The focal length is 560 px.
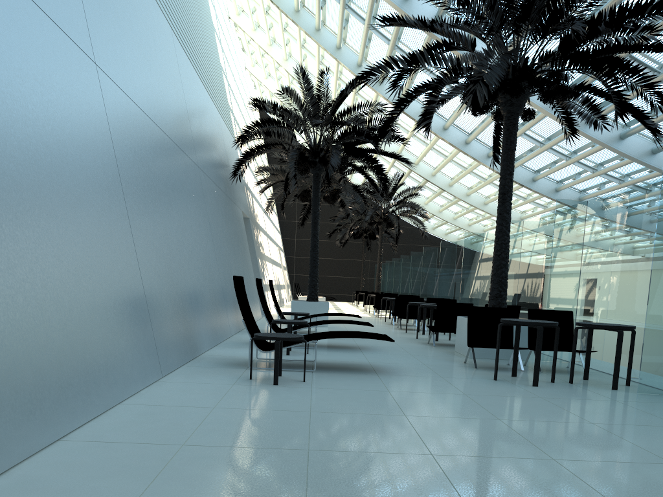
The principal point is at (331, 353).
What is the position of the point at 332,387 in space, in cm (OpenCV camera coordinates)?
(1, 36, 608)

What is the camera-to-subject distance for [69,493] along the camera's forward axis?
9.16 feet

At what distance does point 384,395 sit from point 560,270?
16.7 feet

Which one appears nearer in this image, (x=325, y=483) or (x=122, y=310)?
(x=325, y=483)

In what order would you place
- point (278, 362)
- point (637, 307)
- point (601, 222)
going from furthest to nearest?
point (601, 222) → point (637, 307) → point (278, 362)

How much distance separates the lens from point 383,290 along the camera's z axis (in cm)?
3467

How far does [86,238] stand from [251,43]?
1146 inches

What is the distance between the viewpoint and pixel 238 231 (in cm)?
1524

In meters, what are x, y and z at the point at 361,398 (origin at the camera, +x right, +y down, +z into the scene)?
(0.29, 0.44, 5.52)

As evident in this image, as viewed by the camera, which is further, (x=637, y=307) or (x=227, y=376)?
(x=637, y=307)

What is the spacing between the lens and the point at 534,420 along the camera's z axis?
492 centimetres

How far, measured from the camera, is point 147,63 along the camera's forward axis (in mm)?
8019

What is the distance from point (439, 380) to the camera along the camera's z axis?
6917mm

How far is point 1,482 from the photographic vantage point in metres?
2.90

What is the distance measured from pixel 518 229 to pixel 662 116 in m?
4.85

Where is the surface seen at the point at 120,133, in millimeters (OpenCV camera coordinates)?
(-2304, -2397, 6151)

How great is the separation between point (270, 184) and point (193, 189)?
470 inches

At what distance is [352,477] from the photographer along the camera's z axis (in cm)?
323

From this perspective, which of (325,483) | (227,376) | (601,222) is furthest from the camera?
(601,222)

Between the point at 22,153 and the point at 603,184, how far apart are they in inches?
789

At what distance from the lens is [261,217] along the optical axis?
24.4 meters

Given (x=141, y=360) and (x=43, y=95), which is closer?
(x=43, y=95)

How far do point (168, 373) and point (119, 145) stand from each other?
250 centimetres
